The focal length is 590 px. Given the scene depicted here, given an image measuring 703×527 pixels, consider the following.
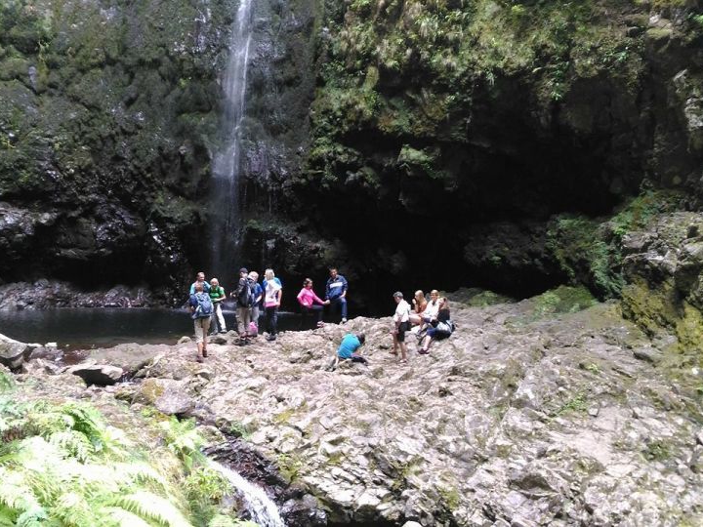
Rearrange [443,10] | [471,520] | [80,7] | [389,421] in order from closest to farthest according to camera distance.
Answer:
[471,520] < [389,421] < [443,10] < [80,7]

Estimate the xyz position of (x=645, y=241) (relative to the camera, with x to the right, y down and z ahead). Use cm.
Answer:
(662, -50, 1374)

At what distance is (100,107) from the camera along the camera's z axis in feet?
83.6

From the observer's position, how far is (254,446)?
8.85 meters

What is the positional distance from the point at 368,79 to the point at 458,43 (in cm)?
423

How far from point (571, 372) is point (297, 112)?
19201 millimetres

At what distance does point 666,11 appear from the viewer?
14842 mm

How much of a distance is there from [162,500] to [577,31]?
17297mm

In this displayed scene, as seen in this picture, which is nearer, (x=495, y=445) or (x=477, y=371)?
(x=495, y=445)

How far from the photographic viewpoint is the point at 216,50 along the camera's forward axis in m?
27.3

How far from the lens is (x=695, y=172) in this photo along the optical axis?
14257 mm

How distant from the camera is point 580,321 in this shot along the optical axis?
13579 mm

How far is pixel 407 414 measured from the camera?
10.0m

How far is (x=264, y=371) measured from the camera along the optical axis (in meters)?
12.1

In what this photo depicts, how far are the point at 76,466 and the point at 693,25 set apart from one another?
15.4m

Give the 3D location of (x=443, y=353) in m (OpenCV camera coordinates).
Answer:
(1.93, 1.91, 12.53)

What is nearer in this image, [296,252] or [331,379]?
[331,379]

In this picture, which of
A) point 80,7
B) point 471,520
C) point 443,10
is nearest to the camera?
point 471,520

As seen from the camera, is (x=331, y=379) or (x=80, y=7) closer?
(x=331, y=379)

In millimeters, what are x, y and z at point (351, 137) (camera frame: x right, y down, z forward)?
(-43, -5091, 23637)

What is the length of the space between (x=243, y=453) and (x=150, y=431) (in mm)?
1433

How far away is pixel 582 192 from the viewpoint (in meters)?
19.8

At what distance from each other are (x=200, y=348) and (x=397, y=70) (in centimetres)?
1335
